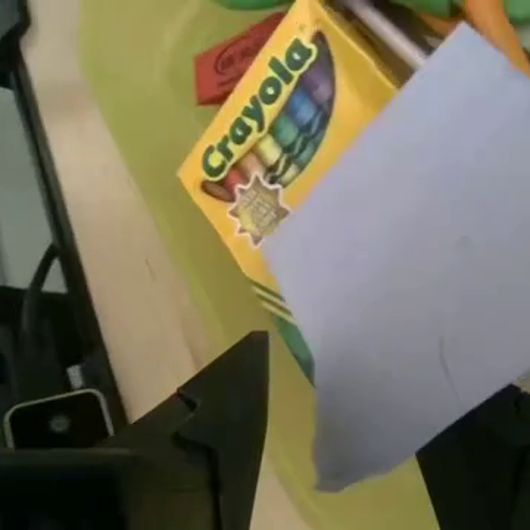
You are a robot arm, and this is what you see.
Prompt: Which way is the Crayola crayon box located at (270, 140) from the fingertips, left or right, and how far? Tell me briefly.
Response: Just about 1.7 centimeters to the left.

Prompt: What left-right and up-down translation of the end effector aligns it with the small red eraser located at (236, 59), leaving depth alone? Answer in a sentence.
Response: Correction is 3.0 centimeters to the left and 6.6 centimeters up.

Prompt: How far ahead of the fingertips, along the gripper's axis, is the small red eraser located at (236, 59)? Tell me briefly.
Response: 9.3 centimeters in the pointing direction.

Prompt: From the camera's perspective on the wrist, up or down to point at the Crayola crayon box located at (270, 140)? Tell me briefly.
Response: Up, toward the Crayola crayon box located at (270, 140).

